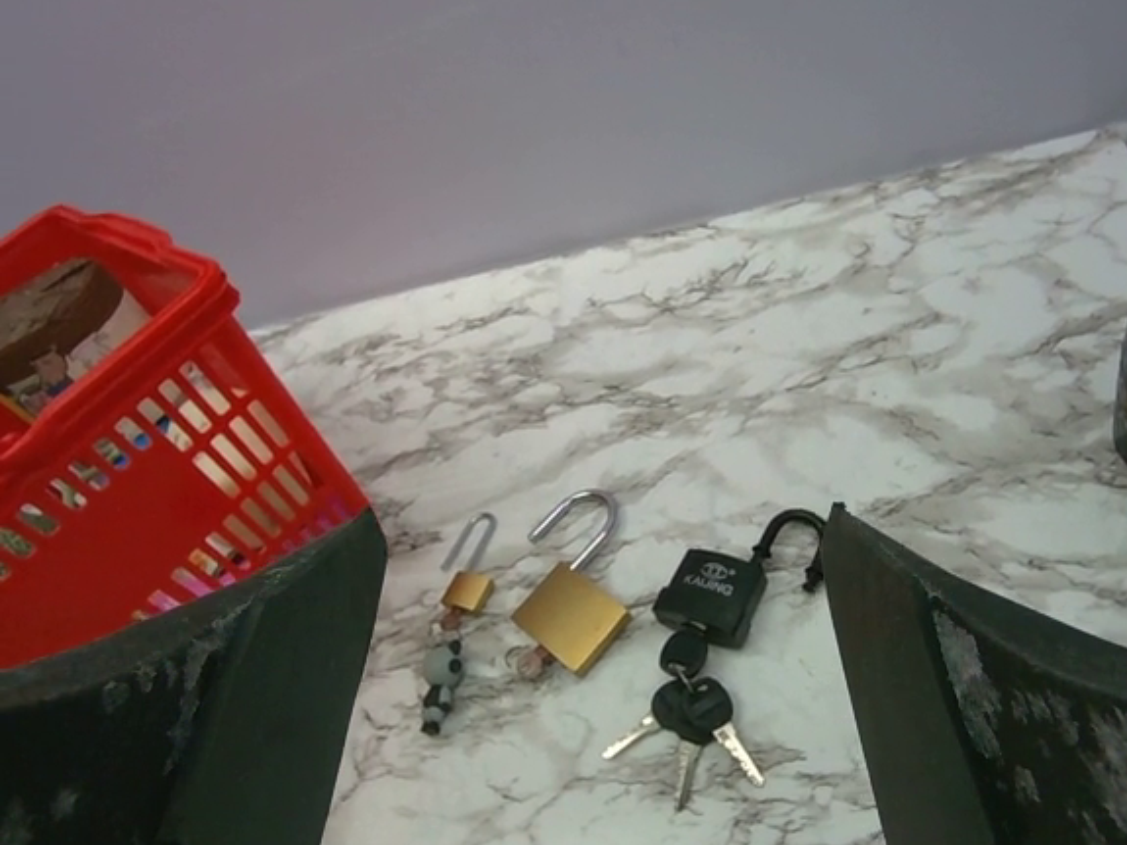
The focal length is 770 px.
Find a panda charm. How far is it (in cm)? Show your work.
Position in the image: (441, 663)
Edge pixels: (441, 724), (444, 642)
Size in pixels = √((444 − 441)² + (724 − 642)²) = 82 px
Actual size ≈ 5.0 cm
Depth = focal length × actual size / size in pixels = 770 × 5.0 / 82 = 47.0 cm
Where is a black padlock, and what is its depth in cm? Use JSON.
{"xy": [712, 598], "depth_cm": 44.9}
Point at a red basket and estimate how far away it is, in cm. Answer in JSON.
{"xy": [177, 471], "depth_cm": 46.4}
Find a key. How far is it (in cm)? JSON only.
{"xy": [708, 706], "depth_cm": 42.3}
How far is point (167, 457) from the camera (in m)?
0.46
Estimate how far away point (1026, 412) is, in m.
0.49
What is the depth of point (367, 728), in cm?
50.1
